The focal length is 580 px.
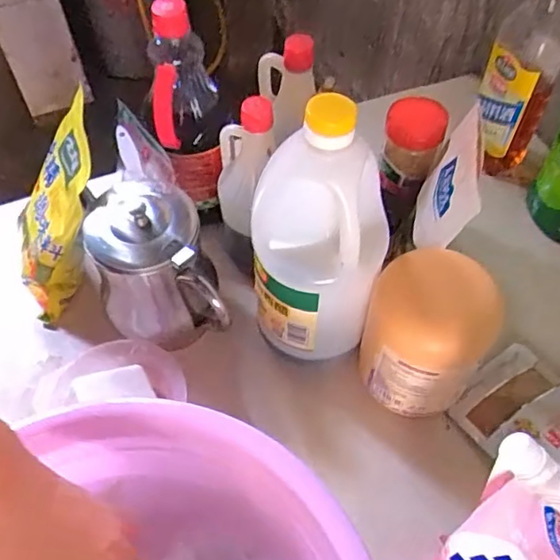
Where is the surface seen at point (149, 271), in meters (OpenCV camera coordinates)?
(-0.114, -0.007, 0.503)

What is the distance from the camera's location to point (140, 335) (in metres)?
0.590

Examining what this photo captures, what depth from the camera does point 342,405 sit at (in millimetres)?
572

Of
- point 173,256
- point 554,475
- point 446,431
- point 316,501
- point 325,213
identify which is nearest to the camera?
point 554,475

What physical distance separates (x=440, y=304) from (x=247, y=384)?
227mm

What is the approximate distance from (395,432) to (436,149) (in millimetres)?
294

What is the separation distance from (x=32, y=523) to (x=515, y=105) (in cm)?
64.1

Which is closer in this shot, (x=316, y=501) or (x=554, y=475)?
(x=554, y=475)

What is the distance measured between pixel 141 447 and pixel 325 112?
0.288 metres

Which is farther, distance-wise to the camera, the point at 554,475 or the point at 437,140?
the point at 437,140

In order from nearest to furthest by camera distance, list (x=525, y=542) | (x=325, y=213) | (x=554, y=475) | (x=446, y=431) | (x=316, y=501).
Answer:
(x=554, y=475) → (x=525, y=542) → (x=316, y=501) → (x=325, y=213) → (x=446, y=431)

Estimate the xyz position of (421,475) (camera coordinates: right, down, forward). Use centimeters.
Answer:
(13.5, 18.7, 55.1)

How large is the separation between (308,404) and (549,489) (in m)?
0.299

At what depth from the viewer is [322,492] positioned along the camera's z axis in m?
0.391

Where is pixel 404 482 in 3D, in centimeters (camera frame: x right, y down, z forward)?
(12.0, 19.4, 55.2)

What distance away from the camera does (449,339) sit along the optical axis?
0.457 meters

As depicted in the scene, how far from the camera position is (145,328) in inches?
23.15

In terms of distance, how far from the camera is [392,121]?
58.9 cm

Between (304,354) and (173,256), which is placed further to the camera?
(304,354)

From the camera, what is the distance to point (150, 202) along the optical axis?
531mm

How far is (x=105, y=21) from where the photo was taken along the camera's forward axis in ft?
5.248

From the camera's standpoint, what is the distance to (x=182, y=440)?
0.438 m

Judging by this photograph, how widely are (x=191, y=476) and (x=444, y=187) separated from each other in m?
0.343
